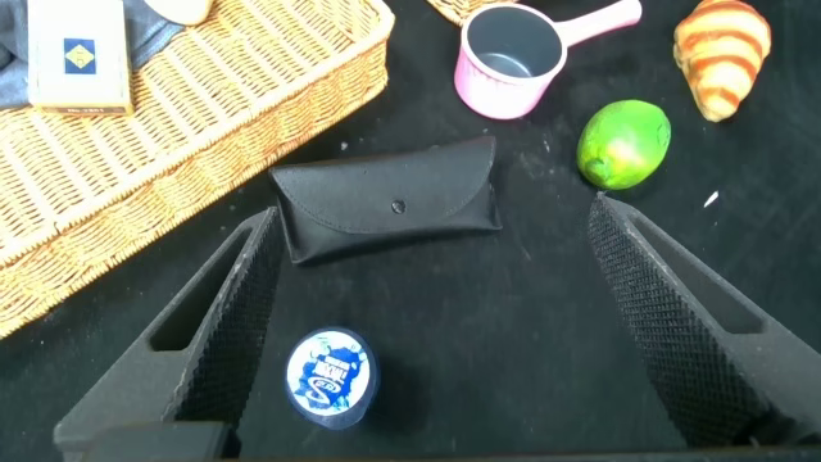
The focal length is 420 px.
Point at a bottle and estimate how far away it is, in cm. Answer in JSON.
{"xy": [330, 375], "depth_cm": 20.6}
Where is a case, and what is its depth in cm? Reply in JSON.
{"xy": [390, 202], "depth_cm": 30.0}
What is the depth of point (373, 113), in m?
0.365
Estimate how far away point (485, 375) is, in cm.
28.7
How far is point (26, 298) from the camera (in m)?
0.264
